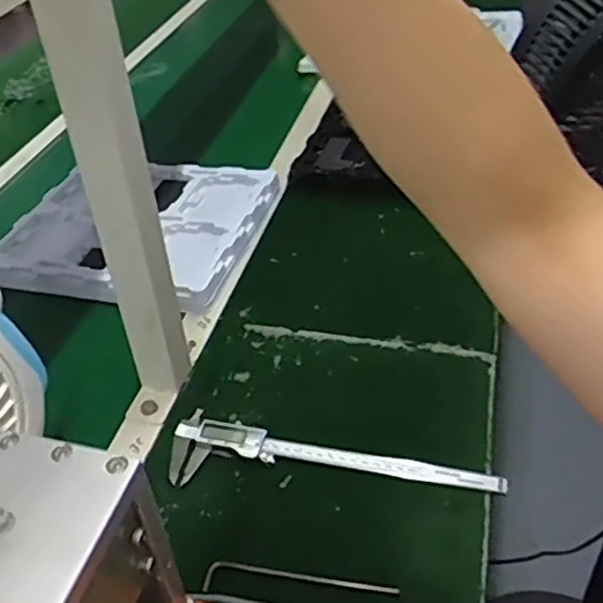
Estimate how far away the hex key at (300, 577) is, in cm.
52.2
